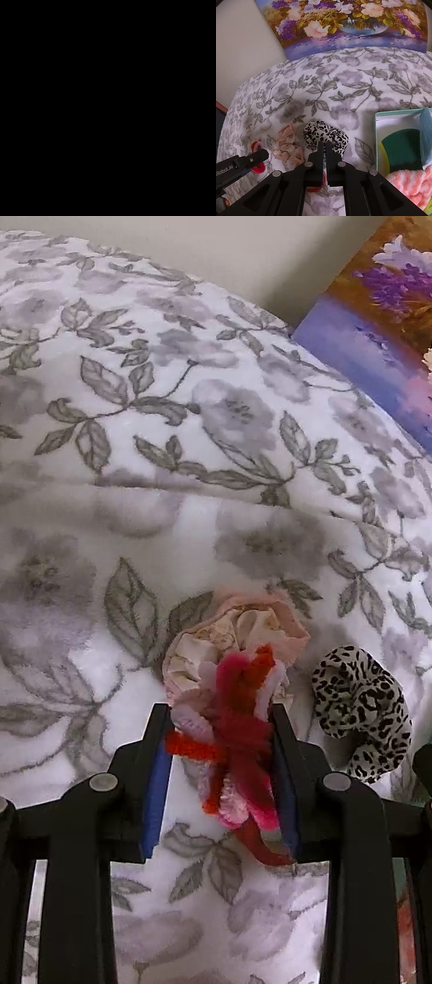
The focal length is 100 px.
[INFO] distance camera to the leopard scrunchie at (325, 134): 0.148 m
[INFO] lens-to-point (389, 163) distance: 0.105 m
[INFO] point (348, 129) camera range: 0.179 m
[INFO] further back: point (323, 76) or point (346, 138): point (323, 76)
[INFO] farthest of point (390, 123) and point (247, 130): point (247, 130)
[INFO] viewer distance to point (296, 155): 0.167 m
